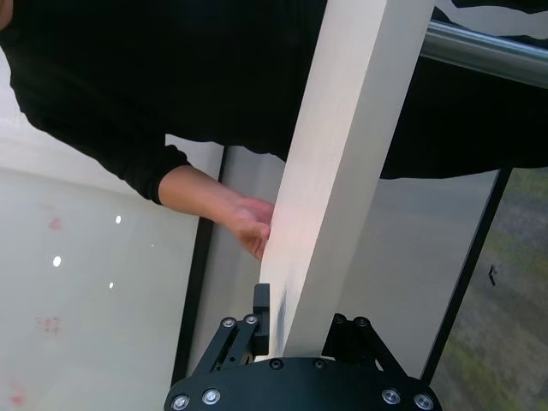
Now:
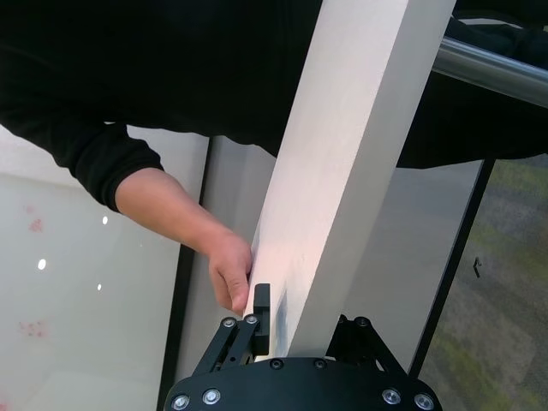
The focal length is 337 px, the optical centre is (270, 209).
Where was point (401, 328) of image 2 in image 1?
[412, 334]
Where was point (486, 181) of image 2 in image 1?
[503, 187]
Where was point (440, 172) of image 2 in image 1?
[455, 178]
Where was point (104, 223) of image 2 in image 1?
[118, 223]
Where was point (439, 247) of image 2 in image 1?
[453, 253]
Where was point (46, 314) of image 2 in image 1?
[62, 310]
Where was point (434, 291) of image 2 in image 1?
[447, 298]
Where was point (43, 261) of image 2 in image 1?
[58, 258]
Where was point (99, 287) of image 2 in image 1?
[111, 285]
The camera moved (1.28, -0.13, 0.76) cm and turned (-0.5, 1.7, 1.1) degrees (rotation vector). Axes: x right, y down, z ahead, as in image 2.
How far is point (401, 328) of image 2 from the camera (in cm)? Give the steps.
In image 1: (412, 334)
Lens distortion: small
With the camera's turn undone = (412, 334) rotated by (0.5, -1.7, -1.1) degrees = (402, 327)
Parallax in x = 402 - 401 = 1 px, too small to triangulate
Estimated depth ≈ 139.1 cm
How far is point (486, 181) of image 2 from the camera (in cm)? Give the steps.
In image 1: (503, 187)
Lens distortion: small
With the camera's turn undone = (503, 187) rotated by (0.5, -1.7, -1.1) degrees = (488, 180)
Parallax in x = 488 - 486 = 2 px, too small to triangulate
Estimated depth ≈ 122.6 cm
